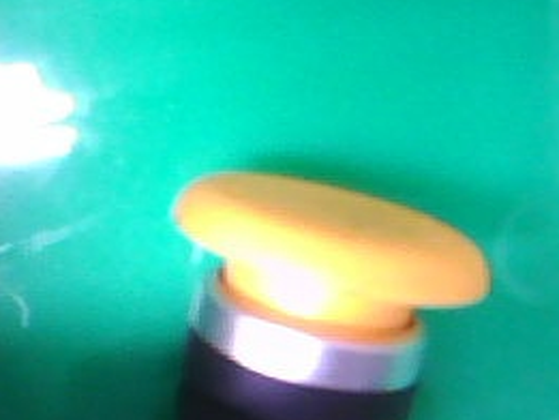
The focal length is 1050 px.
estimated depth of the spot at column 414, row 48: 5.6 inches.
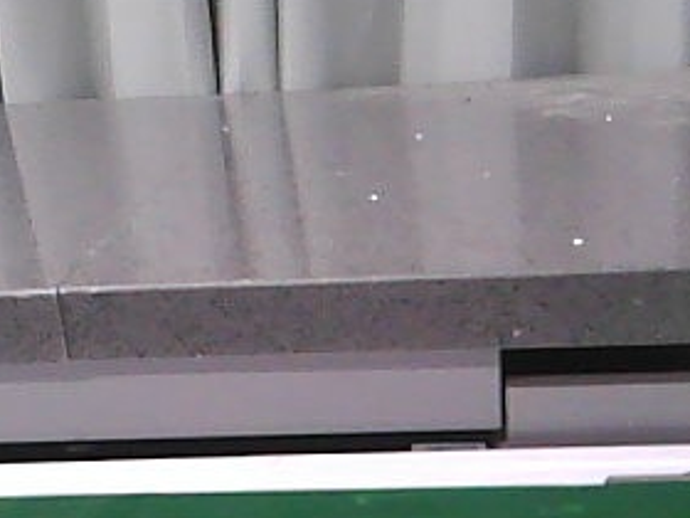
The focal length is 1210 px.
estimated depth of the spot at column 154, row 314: 23.7 inches.
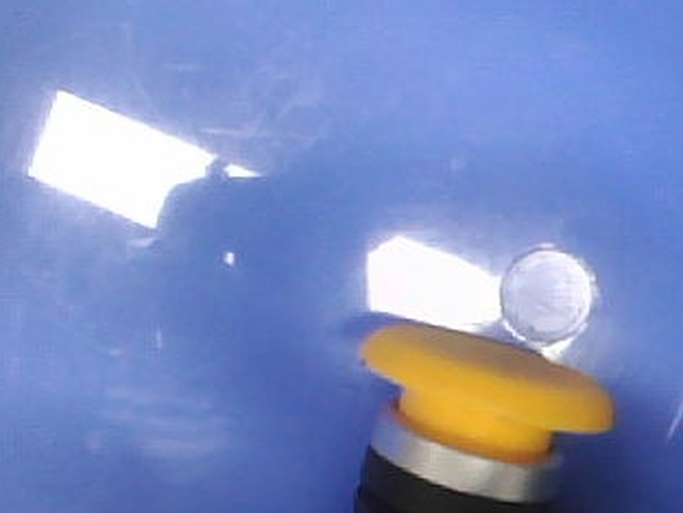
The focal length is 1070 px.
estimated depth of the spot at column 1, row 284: 7.0 inches.
